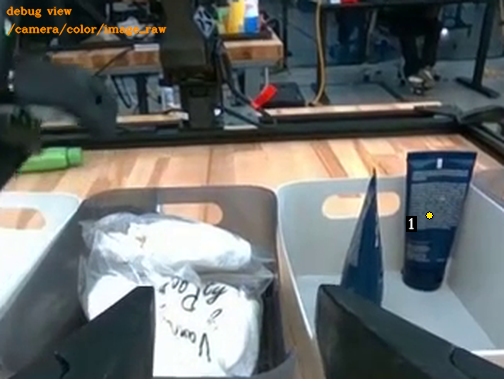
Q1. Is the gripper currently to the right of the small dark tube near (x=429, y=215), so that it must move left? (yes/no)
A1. No

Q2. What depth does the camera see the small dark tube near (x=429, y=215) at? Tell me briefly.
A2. The small dark tube near (x=429, y=215) has a depth from the camera of 35 centimeters.

